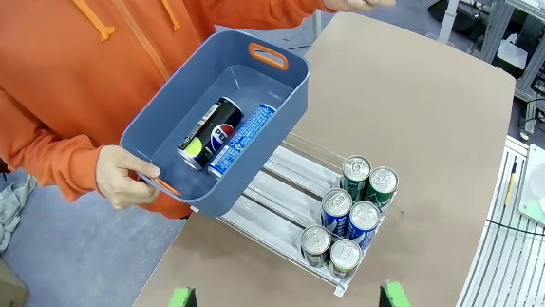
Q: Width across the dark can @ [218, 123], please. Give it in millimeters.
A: 51 mm.
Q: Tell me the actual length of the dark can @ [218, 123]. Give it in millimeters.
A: 121 mm.
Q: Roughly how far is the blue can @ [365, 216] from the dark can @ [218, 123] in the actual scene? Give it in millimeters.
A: 282 mm.
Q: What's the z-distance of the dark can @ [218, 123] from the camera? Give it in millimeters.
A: 513 mm.
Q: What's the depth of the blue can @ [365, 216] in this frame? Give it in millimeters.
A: 561 mm.
